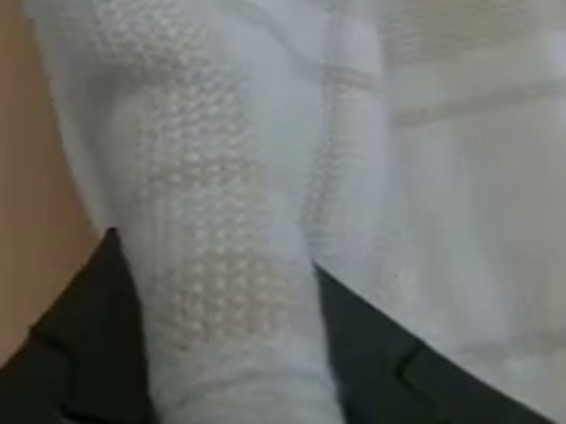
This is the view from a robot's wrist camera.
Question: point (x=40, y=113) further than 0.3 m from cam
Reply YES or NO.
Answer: NO

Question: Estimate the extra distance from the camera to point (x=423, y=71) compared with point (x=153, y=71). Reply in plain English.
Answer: I'd say 0.058 m.

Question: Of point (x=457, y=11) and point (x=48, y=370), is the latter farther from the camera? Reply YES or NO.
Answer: NO

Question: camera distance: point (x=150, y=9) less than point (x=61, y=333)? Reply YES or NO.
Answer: NO

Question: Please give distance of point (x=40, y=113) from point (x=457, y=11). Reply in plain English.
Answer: Approximately 0.075 m.

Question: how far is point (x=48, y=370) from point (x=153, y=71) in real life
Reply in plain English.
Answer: Looks like 0.037 m.

